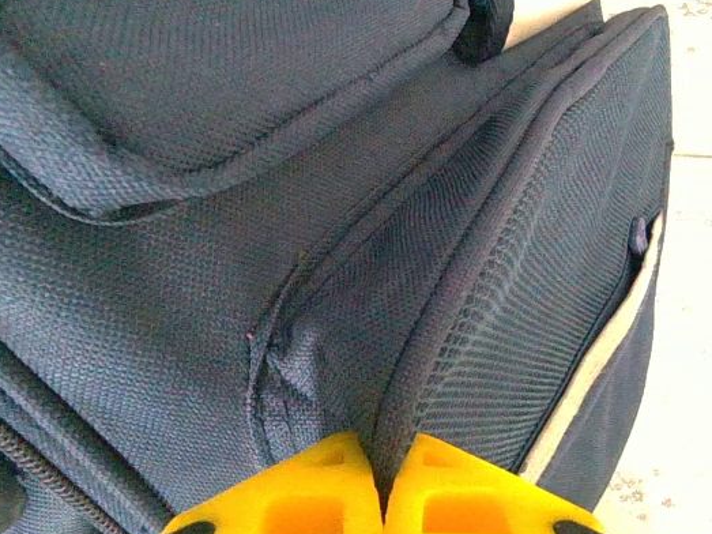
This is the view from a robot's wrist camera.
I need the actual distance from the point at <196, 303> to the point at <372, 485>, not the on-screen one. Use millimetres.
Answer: 53 mm
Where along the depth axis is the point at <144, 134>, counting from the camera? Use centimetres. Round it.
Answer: 9 cm
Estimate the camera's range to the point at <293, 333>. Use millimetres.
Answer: 107 mm
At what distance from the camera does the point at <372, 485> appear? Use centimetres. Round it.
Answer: 7 cm
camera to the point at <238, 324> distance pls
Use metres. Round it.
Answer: 0.11 m
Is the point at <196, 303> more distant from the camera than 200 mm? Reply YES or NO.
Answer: NO
